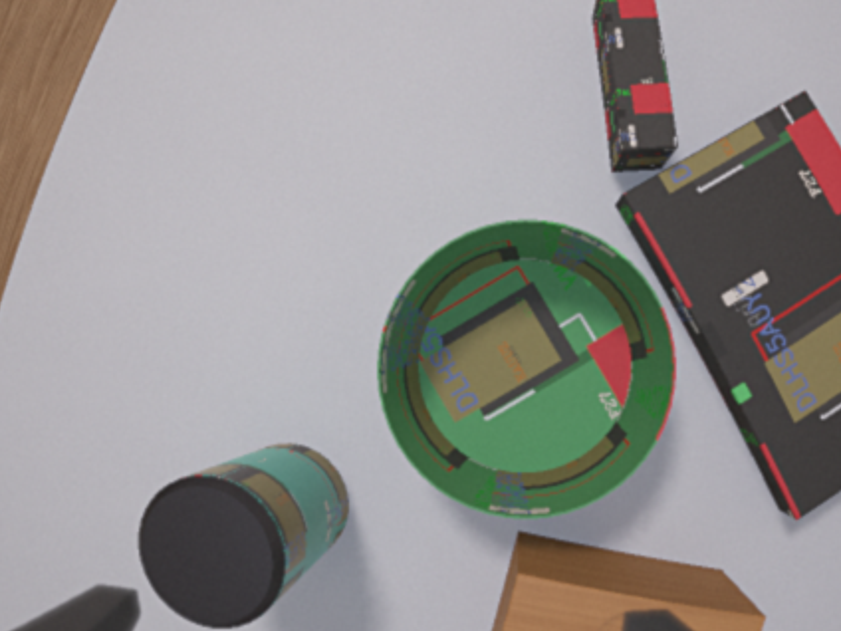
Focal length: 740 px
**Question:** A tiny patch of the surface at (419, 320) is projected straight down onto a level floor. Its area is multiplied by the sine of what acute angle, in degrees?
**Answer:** 8°

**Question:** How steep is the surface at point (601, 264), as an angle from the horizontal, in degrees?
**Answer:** 83°

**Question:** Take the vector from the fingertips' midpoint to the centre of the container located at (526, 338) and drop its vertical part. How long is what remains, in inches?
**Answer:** 1.6 inches

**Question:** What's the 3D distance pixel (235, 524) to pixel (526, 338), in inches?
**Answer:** 7.0 inches

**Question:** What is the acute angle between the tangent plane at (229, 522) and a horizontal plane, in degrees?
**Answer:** 0°

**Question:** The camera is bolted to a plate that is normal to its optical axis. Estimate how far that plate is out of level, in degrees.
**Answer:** 8°

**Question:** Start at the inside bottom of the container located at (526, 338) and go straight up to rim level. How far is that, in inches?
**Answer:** 2.7 inches

